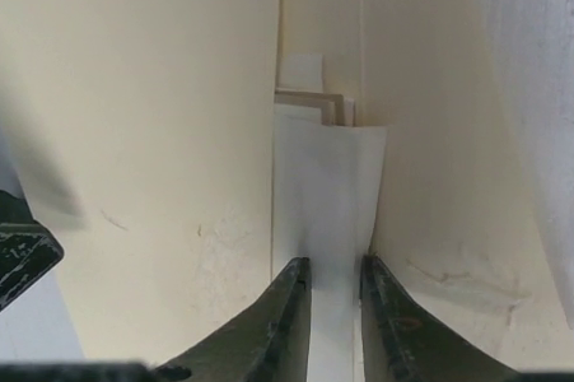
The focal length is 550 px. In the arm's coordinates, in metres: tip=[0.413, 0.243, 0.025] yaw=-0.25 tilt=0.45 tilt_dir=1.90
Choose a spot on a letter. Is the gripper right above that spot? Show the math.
Letter: pixel (327, 191)
Where the gripper would land: (336, 264)
Gap right in the image ≈ -0.003 m
Gap up in the image ≈ 0.022 m
Image right, in the arm's axes = (cos(yaw), sin(yaw)) = (cos(-0.25), sin(-0.25)) = (0.969, -0.247)
Image up, in the arm's axes = (-sin(yaw), cos(yaw)) = (0.247, 0.969)
Move = gap right · image right + gap up · image up = -0.003 · (0.969, -0.247) + 0.022 · (0.247, 0.969) = (0.003, 0.022) m
Target = tip + move = (0.413, 0.243) + (0.003, 0.022) = (0.416, 0.265) m
Distance to move = √(0.003² + 0.022²) = 0.022 m
Lined up (within 0.02 m)? 0.022 ≥ 0.02, so no
